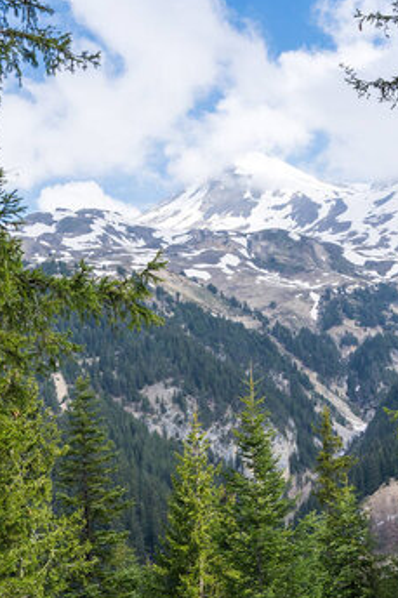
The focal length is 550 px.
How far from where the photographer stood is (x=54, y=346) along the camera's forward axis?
5.07 metres

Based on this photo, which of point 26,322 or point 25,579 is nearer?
point 26,322

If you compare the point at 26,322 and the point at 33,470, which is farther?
the point at 33,470

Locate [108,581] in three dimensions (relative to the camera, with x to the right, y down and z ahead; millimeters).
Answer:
(-3312, 10300, 19837)

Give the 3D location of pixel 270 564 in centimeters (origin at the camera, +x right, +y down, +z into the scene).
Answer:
(147, 553, 1144)

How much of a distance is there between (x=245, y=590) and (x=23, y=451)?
213 inches

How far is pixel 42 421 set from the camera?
40.7ft

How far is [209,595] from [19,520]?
10.3 meters

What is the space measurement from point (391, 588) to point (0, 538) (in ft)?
49.3

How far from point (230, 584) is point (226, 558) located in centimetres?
52

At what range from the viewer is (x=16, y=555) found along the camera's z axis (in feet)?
31.5

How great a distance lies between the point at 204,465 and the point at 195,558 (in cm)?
295

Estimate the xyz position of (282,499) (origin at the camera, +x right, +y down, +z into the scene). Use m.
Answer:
(1.79, 4.36, 11.94)

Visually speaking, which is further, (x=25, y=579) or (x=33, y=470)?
(x=33, y=470)

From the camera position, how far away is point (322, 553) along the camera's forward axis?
2088cm

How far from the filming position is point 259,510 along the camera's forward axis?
11.6 meters

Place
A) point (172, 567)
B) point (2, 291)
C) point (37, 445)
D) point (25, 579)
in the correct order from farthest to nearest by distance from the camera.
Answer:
point (172, 567) > point (37, 445) > point (25, 579) > point (2, 291)

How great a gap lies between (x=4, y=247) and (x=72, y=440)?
55.7 ft

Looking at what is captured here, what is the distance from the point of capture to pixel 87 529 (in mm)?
20108

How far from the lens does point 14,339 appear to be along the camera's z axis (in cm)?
463

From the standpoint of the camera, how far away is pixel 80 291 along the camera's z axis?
4.66m

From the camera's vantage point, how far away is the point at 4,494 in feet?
32.0

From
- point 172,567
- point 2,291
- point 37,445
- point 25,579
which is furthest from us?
point 172,567
